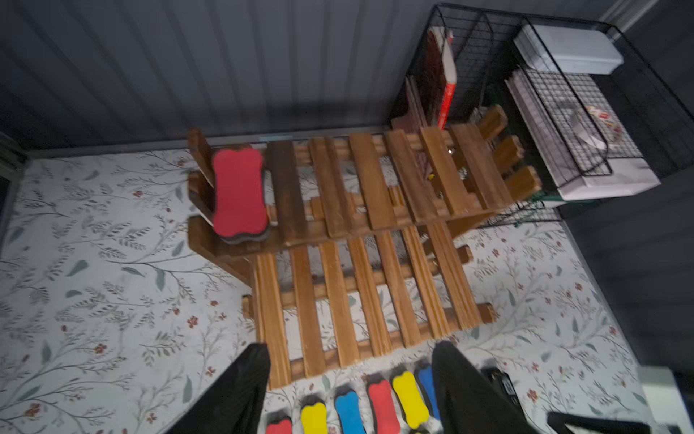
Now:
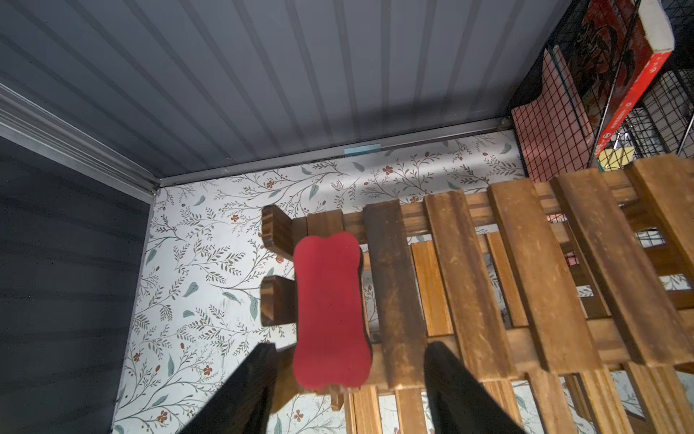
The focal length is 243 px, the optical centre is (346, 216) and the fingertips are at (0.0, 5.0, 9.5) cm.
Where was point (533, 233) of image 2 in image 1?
[369, 161]
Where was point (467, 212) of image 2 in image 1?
[334, 150]
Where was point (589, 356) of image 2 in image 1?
[391, 219]
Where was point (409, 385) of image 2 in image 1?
[293, 241]
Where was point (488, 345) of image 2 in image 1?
[341, 218]
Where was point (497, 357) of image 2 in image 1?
[346, 223]
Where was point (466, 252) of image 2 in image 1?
[332, 170]
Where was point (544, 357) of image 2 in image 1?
[370, 221]
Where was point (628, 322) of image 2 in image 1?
[410, 202]
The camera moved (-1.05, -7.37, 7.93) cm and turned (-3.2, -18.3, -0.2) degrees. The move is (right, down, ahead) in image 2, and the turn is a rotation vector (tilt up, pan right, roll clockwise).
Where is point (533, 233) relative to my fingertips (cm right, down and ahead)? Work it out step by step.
Same point in image 1: (369, 161)
Lens distortion: small, but non-square pixels can throw off triangulation
Estimated depth ≈ 14.1 cm
Right of the camera = (x - centre x) * depth / focal length = (533 - 346) * 14.1 / 243 = 10.9 cm
Down from the camera = (y - centre y) * depth / focal length = (233 - 216) * 14.1 / 243 = 1.0 cm
From the fingertips = (right, down, depth) - fingertips = (10.9, 1.0, 14.1) - (0.0, 5.0, 9.5) = (10.9, -4.0, 4.6) cm
Between the fingers? no
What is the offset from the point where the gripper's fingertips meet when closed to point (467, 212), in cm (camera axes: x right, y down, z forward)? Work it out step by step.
Same point in image 1: (334, 150)
Lens distortion: small, but non-square pixels can throw off triangulation
Estimated depth ≈ 15.2 cm
Right of the camera = (x - centre x) * depth / focal length = (467 - 346) * 15.2 / 243 = 7.6 cm
Down from the camera = (y - centre y) * depth / focal length = (212 - 216) * 15.2 / 243 = -0.3 cm
From the fingertips = (right, down, depth) - fingertips = (7.6, -0.3, 15.2) - (0.0, 5.0, 9.5) = (7.6, -5.3, 5.7) cm
Between the fingers? no
